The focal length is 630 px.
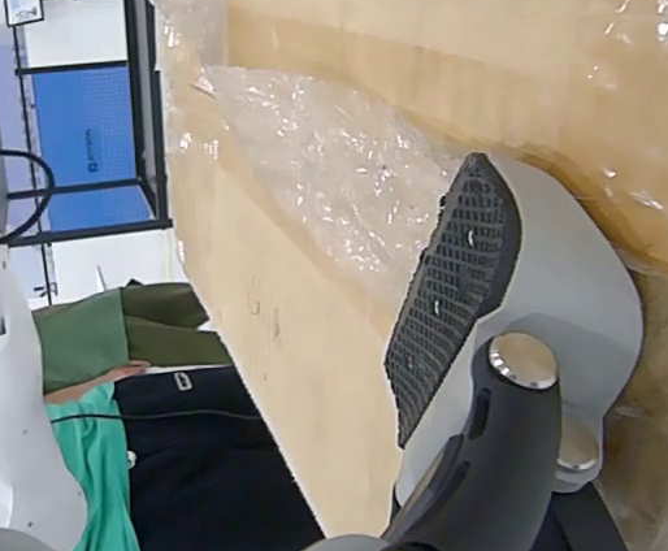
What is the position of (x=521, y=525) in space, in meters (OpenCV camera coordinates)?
(0.018, 0.025, 0.071)

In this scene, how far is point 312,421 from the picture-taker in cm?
22.5

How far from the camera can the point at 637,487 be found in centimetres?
10.3

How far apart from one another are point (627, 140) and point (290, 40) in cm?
11.2

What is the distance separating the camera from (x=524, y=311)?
0.283 ft

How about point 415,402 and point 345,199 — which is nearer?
point 415,402

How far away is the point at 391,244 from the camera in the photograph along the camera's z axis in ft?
0.485

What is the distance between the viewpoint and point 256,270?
0.251 meters

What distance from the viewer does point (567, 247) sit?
8.8cm

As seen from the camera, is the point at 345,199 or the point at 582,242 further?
the point at 345,199

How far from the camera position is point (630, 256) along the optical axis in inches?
3.64

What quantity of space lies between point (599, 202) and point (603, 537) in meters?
0.043

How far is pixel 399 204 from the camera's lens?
14.2 centimetres

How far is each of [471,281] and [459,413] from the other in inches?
0.78

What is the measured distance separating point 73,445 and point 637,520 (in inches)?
37.08

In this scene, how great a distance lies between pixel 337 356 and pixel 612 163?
0.379ft

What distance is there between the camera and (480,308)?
9.0 centimetres

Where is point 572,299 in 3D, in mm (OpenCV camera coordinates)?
(29, 3, 86)

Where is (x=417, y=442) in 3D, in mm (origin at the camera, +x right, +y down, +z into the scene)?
(10, 22, 89)

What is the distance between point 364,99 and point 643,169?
7.1 cm
